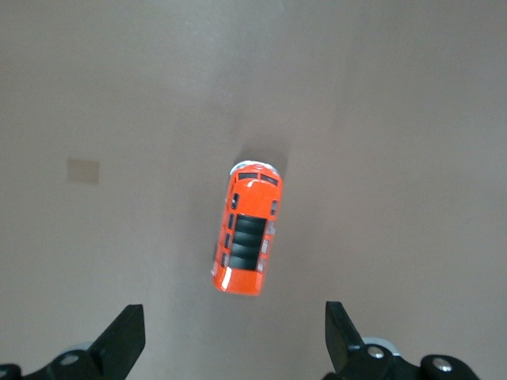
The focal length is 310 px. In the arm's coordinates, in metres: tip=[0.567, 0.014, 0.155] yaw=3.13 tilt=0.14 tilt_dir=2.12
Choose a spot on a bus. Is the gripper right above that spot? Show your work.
Bus: pixel (247, 240)
Spot straight below the gripper: (234, 238)
Offset right in the image: about 0.011 m
Offset up in the image: about -0.002 m
Image right, in the arm's axes = (cos(yaw), sin(yaw)) = (cos(3.13), sin(3.13)) = (-1.000, 0.012)
Image up, in the arm's axes = (-sin(yaw), cos(yaw)) = (-0.012, -1.000)
Move = offset right * image right + offset up * image up = 0.011 * (-1.000, 0.012) + (-0.002) * (-0.012, -1.000) = (-0.011, 0.002) m
Target = tip + move = (0.567, 0.014) + (-0.011, 0.002) = (0.556, 0.016) m
Length of the move = sqrt((-0.011)^2 + 0.002^2) = 0.011 m
Lined up (within 0.02 m)? 0.011 < 0.02, so yes
